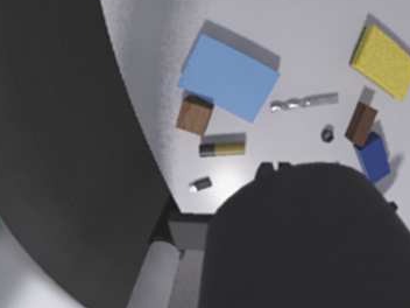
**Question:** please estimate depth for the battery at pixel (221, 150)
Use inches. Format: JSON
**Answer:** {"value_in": 12.2}

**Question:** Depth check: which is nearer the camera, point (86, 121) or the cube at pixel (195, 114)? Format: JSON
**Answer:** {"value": "cube at pixel (195, 114)"}

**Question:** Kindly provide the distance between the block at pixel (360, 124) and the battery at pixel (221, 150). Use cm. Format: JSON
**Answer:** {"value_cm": 21.4}

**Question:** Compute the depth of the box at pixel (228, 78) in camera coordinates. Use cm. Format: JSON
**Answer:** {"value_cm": 25.8}

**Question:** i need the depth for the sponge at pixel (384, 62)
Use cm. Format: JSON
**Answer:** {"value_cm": 19.9}

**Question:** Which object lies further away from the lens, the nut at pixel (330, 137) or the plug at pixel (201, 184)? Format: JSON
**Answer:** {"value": "plug"}

